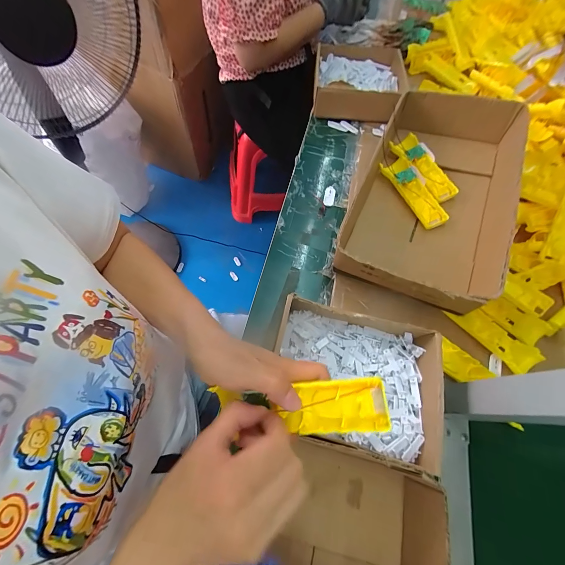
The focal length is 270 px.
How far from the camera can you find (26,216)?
18.9cm

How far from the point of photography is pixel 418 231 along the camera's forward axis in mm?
497

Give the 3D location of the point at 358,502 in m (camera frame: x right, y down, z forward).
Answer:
(0.093, 0.268, 0.331)

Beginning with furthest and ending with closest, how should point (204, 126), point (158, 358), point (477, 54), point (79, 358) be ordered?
point (204, 126), point (477, 54), point (158, 358), point (79, 358)

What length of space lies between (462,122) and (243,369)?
0.66 m

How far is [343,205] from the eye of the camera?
0.55 meters

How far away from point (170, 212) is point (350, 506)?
165.5cm

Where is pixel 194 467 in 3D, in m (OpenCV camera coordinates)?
(-0.064, 0.133, 0.197)

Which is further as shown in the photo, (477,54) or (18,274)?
(477,54)

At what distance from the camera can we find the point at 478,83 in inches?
28.13

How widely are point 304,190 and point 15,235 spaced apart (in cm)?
46.7

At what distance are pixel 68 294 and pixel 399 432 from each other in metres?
0.38

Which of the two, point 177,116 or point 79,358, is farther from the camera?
point 177,116

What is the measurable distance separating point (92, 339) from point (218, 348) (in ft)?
0.32

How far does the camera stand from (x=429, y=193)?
50.5cm

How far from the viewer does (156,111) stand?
1165 millimetres

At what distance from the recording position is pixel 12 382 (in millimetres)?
170

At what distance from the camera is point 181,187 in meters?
1.62

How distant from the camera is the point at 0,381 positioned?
0.16 m

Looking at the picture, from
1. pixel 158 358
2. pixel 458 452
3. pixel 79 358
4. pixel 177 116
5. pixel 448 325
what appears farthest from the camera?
pixel 177 116

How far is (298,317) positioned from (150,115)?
1279mm

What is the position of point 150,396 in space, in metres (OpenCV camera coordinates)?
(-0.136, 0.118, 0.282)

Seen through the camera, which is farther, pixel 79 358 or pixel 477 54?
pixel 477 54
